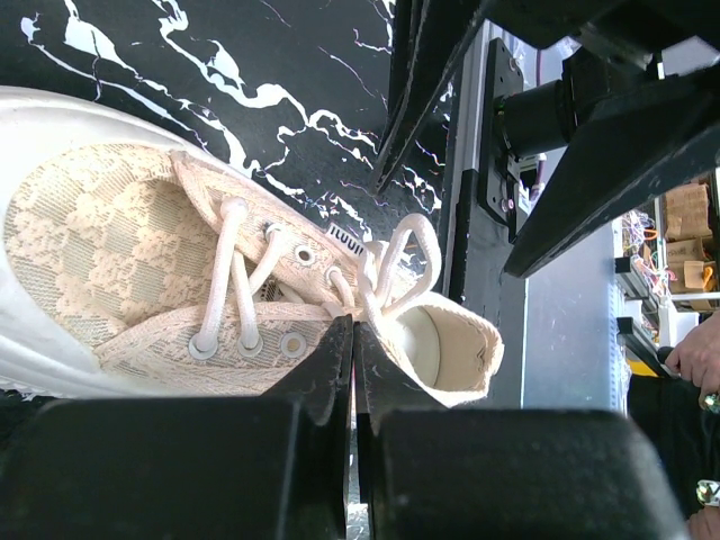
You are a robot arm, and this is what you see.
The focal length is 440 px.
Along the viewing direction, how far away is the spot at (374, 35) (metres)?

That's 0.314 m.

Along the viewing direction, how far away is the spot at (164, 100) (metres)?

That's 0.193 m.

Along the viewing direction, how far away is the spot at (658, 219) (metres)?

That's 3.421 m.

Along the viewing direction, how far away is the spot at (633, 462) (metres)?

That's 0.032 m.

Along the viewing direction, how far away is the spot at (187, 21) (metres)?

That's 0.205 m.

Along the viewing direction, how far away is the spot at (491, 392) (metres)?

That's 0.384 m.

